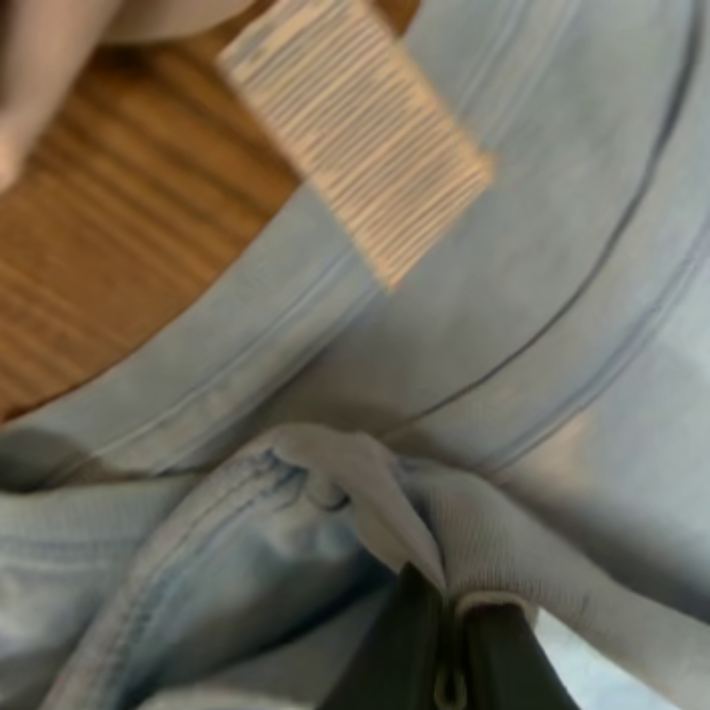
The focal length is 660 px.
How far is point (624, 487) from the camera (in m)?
0.136
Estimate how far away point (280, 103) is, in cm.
11.4
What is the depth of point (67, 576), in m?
0.130
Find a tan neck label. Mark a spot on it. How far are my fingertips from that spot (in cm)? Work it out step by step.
Where the fingertips would meet: at (448, 595), depth ~ 9.5 cm
Tan neck label: at (320, 69), depth ~ 11.3 cm
Ahead = object depth - fingertip depth = 11.3 - 9.5 = 1.8 cm
Right of the fingertips ~ -2.2 cm
Down from the fingertips ~ -8.5 cm
Total distance = sqrt(ahead**2 + right**2 + down**2) = sqrt(1.8**2 + (-2.2)**2 + (-8.5)**2) = 9.0 cm
